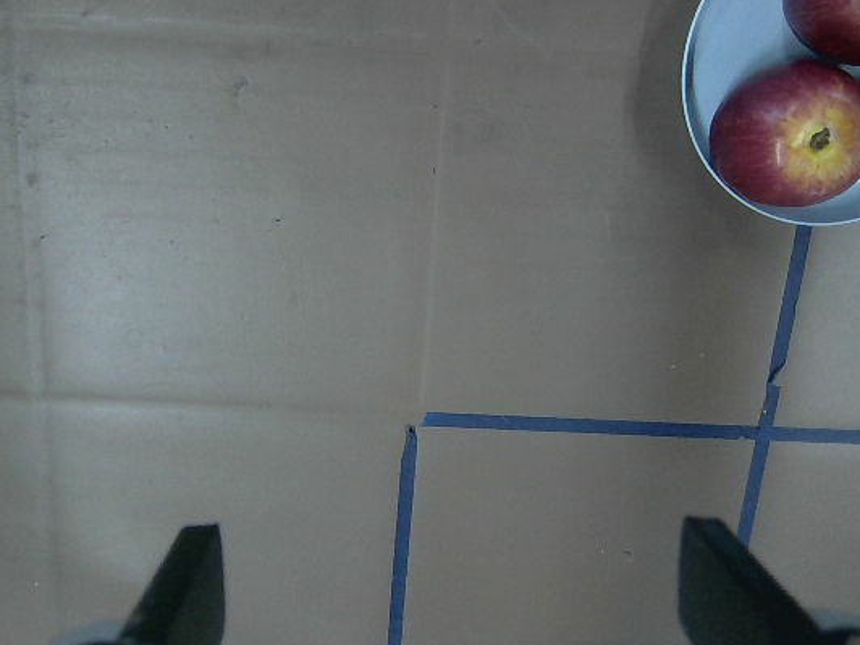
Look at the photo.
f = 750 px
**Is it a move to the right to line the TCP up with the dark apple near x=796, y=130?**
yes

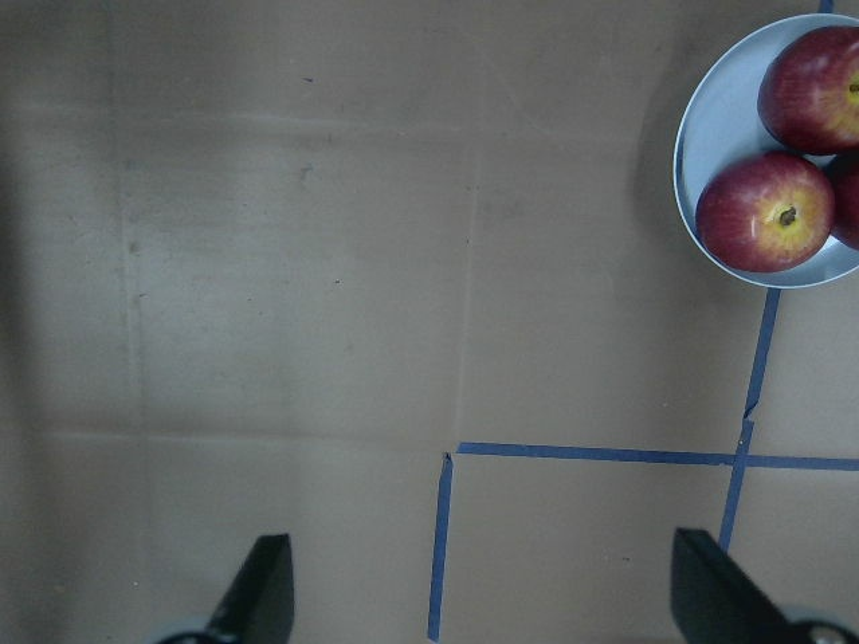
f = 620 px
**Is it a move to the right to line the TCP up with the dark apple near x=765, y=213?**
yes

